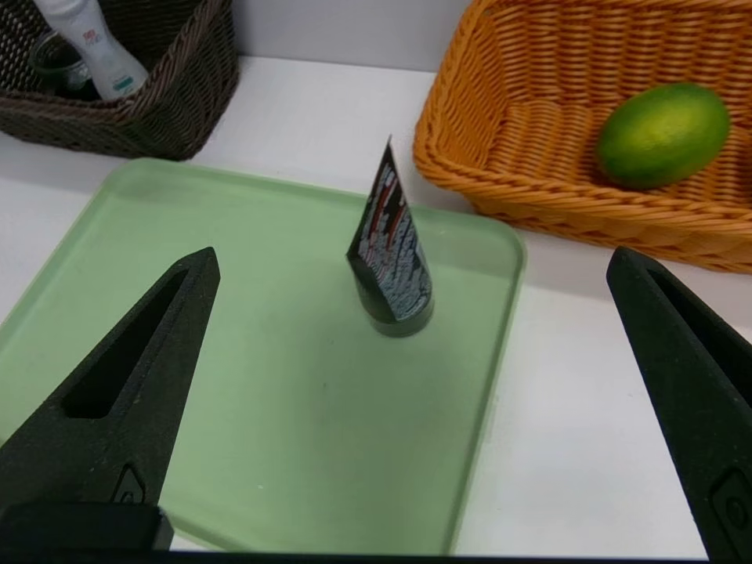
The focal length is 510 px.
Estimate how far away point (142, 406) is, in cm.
7.9
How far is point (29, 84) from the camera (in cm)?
55.7
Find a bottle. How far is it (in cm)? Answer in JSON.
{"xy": [97, 53], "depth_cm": 44.0}
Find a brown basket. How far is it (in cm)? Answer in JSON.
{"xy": [549, 59], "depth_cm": 40.6}
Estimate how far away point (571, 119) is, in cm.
41.5
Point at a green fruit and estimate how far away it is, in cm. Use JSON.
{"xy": [664, 134], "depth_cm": 32.1}
